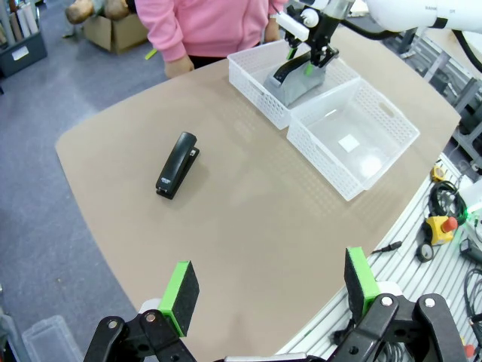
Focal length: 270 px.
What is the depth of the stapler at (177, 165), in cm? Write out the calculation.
Physical size ~ 12.0 cm
Endpoints: (162, 195), (193, 135)
Size in the image = sqrt((193 - 162)**2 + (195 - 135)**2) = 68 px
Distance = focal length * physical size / size in the image = 270 * 12.0 / 68 = 47.6 cm
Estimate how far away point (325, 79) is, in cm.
71.8
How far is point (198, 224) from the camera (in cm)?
46.7
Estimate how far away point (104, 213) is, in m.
0.446
